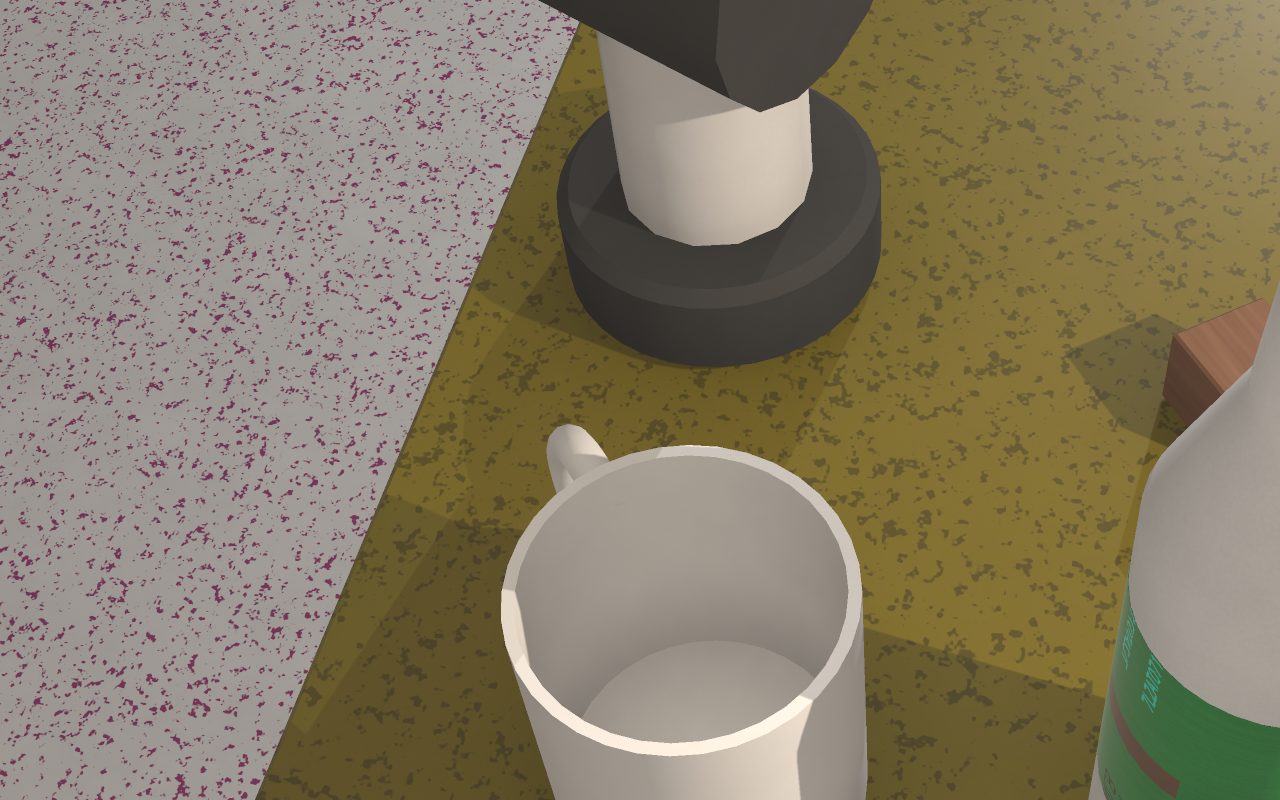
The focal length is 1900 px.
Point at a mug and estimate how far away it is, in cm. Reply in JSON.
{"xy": [688, 629], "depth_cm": 50.5}
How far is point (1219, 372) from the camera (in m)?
0.515
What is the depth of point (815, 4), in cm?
48.6
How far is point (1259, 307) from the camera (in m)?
0.527
